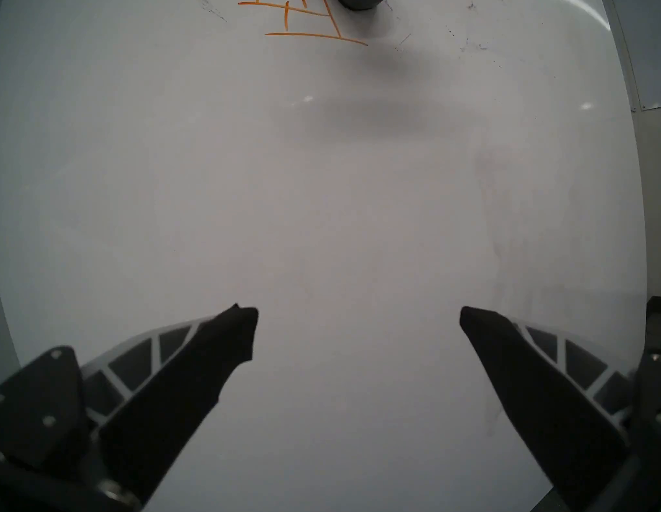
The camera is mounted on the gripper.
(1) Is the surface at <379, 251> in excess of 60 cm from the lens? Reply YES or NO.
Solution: NO
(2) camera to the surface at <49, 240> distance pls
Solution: Maybe 7.9 in.
